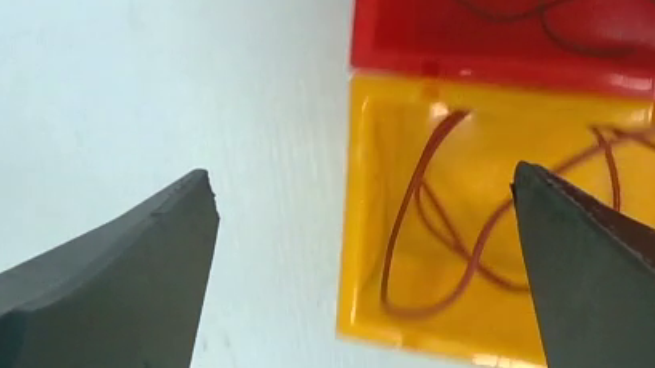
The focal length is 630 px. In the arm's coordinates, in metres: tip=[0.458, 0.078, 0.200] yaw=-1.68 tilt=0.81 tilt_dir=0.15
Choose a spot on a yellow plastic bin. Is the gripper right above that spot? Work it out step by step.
Yellow plastic bin: at (494, 127)
Spot straight below the gripper: (462, 98)
Offset right in the image ≈ 0.017 m
Offset up in the image ≈ -0.015 m
Image right, in the arm's axes = (cos(yaw), sin(yaw)) = (cos(-1.68), sin(-1.68)) = (-0.109, -0.994)
Image up, in the arm's axes = (-sin(yaw), cos(yaw)) = (0.994, -0.109)
Move = offset right × image right + offset up × image up = 0.017 × (-0.109, -0.994) + (-0.015) × (0.994, -0.109) = (-0.017, -0.015) m
New position = tip + move = (0.458, 0.078) + (-0.017, -0.015) = (0.441, 0.063) m
Distance to move = √((-0.017)² + (-0.015)²) = 0.023 m
Lined up (within 0.02 m)? 0.023 ≥ 0.02, so no
